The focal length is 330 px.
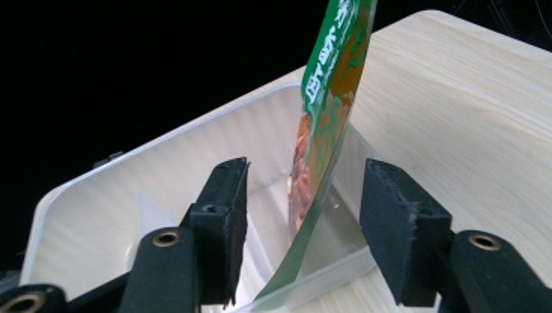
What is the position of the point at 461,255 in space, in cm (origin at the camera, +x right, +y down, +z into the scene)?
(3.6, 1.9, 6.3)

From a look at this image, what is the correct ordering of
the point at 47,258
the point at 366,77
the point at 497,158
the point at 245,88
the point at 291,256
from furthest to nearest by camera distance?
the point at 245,88 > the point at 366,77 > the point at 497,158 > the point at 47,258 > the point at 291,256

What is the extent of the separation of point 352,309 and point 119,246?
0.22 m

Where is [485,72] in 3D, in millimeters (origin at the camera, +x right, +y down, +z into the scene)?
(227, -91, 355)

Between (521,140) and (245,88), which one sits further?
(245,88)

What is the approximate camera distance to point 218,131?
0.920 ft

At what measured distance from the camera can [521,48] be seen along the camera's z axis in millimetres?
366

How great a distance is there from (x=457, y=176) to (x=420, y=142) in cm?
5.1

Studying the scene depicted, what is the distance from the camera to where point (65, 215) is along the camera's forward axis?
0.852 feet

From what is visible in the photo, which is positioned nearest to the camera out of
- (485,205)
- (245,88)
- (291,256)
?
(291,256)

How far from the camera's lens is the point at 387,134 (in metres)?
0.33

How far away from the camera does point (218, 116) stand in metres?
0.27

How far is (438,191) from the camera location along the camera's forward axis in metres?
0.27

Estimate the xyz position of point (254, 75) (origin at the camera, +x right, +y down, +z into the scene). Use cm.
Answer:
(-6.3, -23.8, 96.9)

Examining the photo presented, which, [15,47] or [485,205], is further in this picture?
[15,47]

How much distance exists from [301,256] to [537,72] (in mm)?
329

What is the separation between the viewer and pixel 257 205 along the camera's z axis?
0.31 m

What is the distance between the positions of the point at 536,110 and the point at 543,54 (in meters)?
0.09

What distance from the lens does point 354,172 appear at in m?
0.25

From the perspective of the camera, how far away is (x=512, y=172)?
0.27 metres

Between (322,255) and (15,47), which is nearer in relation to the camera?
(322,255)

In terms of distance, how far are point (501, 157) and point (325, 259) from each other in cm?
17.4

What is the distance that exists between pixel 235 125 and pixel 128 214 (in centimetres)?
13.0
